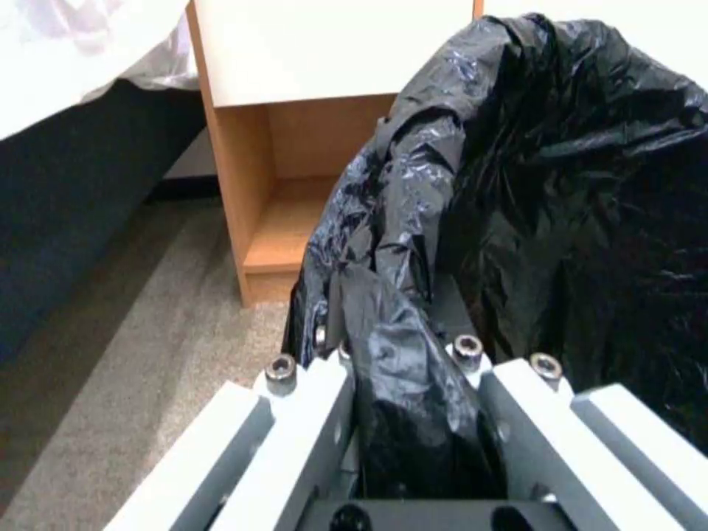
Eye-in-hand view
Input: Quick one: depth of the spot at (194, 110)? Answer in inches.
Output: The spot at (194, 110) is at a depth of 27.3 inches.
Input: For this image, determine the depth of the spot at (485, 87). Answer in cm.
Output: The spot at (485, 87) sits 13.6 centimeters from the camera.
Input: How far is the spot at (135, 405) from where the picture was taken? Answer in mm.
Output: The z-distance from the camera to the spot at (135, 405) is 530 millimeters.
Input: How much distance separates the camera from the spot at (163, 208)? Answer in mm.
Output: The spot at (163, 208) has a depth from the camera of 948 millimeters.
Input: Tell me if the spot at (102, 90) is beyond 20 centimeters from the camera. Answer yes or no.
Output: yes
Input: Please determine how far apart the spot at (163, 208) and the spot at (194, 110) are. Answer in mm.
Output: The spot at (163, 208) and the spot at (194, 110) sit about 339 millimeters from each other.
